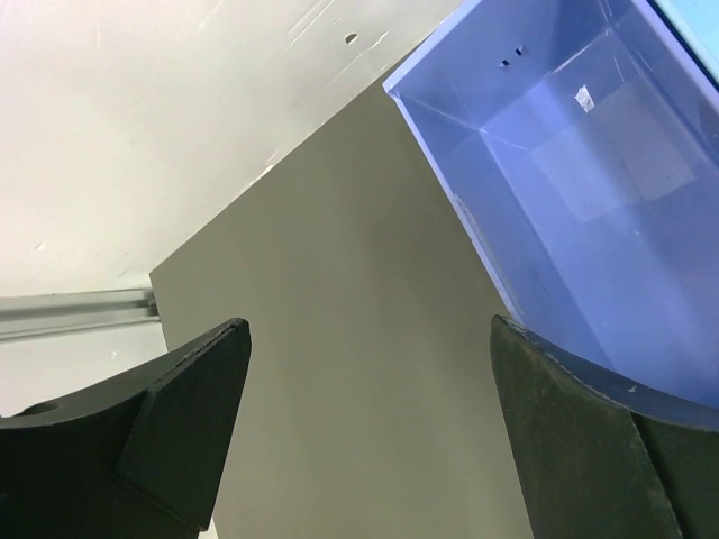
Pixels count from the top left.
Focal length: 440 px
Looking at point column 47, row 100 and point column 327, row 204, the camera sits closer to point column 47, row 100.
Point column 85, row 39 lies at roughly 17.0 cm from the camera.
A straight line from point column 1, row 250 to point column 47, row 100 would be 15.3 cm long.
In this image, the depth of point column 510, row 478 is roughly 21.1 cm.
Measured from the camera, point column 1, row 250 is 28.7 cm away.
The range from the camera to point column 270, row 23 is 19.1 cm.
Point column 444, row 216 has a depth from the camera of 22.9 cm.
